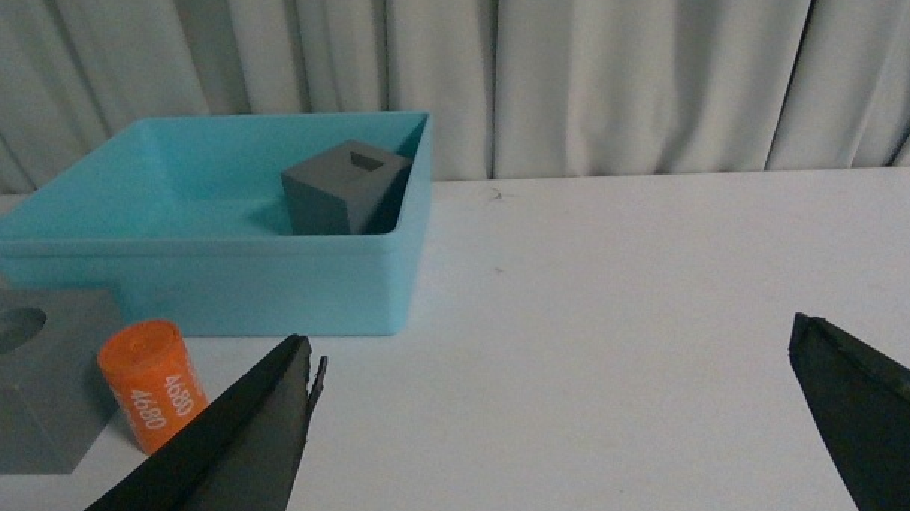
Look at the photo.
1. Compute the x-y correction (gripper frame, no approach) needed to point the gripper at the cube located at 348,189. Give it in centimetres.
12.4 centimetres to the left and 18.0 centimetres down
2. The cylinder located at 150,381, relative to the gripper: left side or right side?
Left
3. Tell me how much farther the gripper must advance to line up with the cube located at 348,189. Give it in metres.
Approx. 0.384 metres
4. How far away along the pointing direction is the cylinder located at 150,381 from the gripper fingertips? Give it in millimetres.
Approx. 177 millimetres
